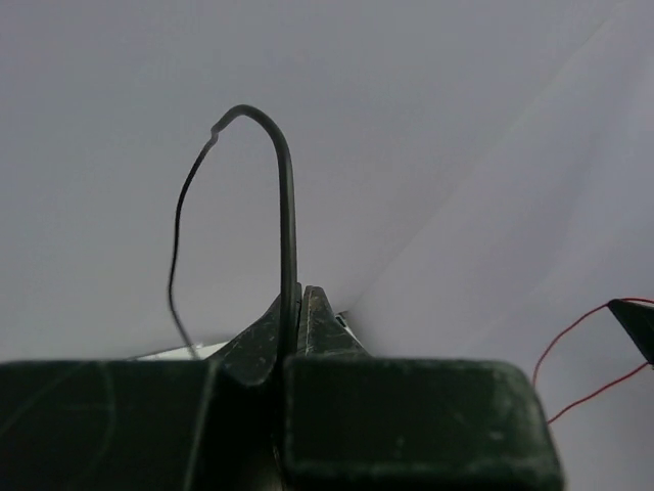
Find the depth of point (x=424, y=176). Answer: ~70.7 centimetres
Find the depth of point (x=440, y=304). Answer: ~86.0 centimetres
Find the depth of point (x=360, y=199). Answer: ~65.2 centimetres
Find the depth of point (x=238, y=310). Answer: ~71.0 centimetres
Find the depth of point (x=133, y=196). Answer: ~40.7 centimetres
Find the depth of point (x=21, y=149). Answer: ~31.3 centimetres
How far is point (x=47, y=331) from where the picture was taken? Answer: ~48.9 centimetres
